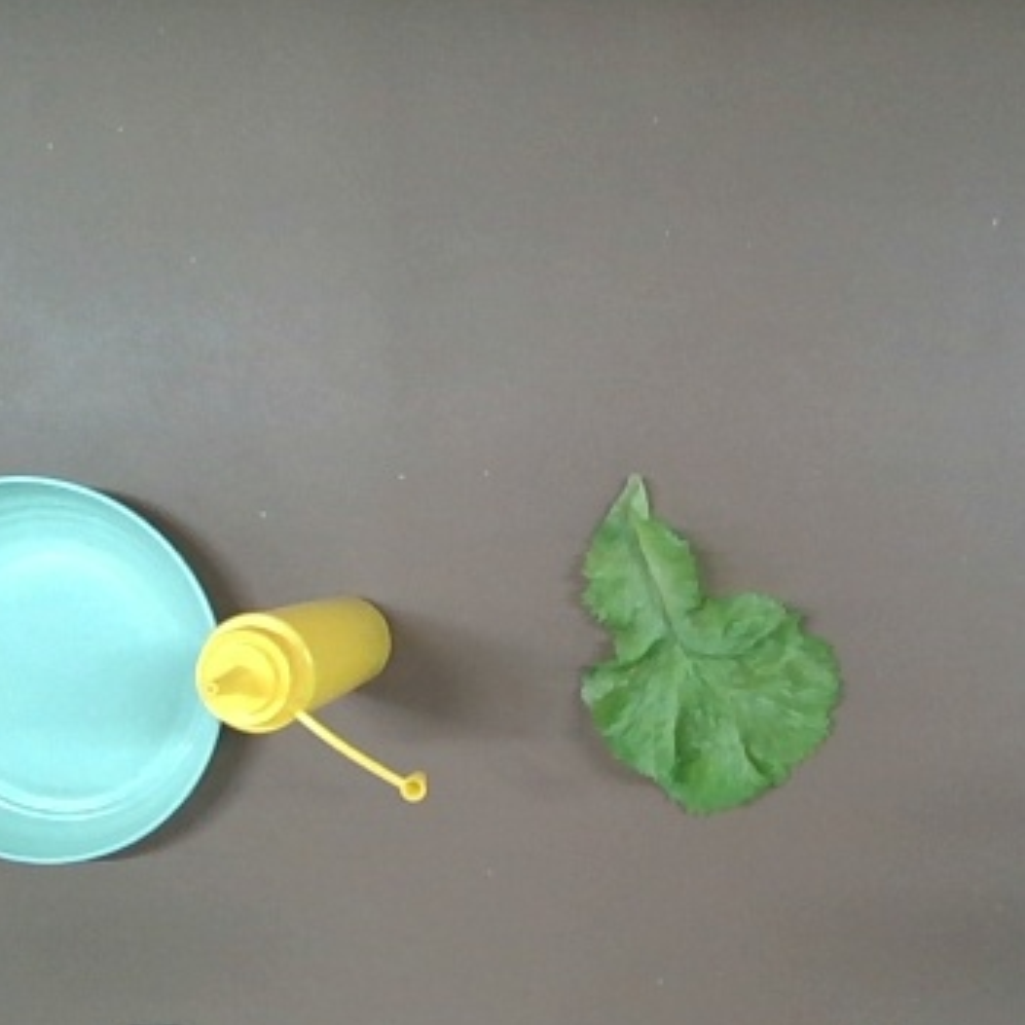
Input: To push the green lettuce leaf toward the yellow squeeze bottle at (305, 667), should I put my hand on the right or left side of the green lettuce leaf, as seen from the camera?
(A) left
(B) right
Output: B
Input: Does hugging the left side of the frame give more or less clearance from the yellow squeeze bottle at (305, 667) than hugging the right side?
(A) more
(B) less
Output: B
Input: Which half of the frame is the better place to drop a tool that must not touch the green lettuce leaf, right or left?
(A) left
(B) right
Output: A
